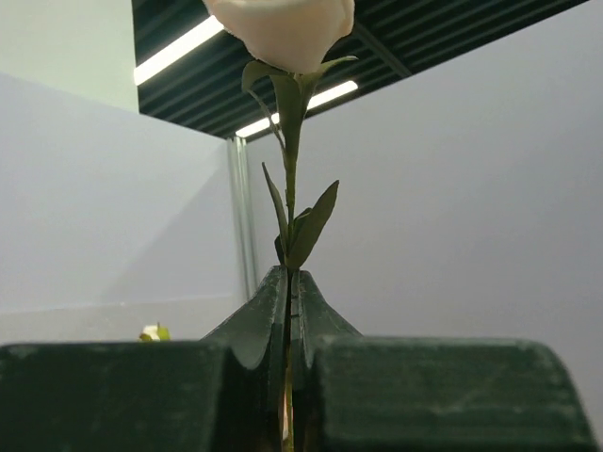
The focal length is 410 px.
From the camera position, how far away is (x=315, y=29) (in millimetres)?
108

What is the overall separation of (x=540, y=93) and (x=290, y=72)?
2.173ft

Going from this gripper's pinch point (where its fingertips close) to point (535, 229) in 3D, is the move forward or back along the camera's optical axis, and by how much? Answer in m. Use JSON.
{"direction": "forward", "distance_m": 0.474}

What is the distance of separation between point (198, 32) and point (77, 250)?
6.721 feet

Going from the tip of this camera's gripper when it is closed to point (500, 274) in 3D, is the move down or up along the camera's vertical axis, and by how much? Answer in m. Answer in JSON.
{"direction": "down", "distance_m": 0.058}

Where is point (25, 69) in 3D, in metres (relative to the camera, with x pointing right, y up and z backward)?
(-0.505, 0.287, -0.732)

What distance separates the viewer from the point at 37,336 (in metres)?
0.56

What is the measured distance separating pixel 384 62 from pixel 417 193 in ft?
8.85

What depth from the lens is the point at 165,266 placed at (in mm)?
758

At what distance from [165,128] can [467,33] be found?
2827 millimetres

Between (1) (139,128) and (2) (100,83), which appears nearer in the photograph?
(1) (139,128)

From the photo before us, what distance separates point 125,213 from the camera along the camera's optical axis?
0.71m

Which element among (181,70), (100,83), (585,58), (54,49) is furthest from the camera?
(181,70)

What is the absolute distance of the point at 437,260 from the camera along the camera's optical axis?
0.70m

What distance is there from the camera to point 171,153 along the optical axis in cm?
82.5

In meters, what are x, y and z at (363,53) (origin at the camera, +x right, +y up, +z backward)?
(0.456, 1.281, -3.017)

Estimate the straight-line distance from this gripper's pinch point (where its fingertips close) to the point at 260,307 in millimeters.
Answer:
46

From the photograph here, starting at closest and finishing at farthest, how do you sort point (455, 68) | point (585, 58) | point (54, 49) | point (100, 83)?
point (585, 58) → point (455, 68) → point (54, 49) → point (100, 83)

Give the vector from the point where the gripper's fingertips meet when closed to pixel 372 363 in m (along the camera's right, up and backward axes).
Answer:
(0.011, 0.008, 0.116)

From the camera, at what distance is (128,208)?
2.363 feet

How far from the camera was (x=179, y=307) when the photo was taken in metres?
0.76

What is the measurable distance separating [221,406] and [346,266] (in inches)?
30.33

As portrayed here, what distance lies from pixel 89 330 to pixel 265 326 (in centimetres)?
63.7

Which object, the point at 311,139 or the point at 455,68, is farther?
the point at 311,139

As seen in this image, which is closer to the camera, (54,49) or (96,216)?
(96,216)

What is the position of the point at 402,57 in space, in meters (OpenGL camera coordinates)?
(0.766, 1.273, -3.085)

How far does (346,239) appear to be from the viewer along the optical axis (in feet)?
2.64
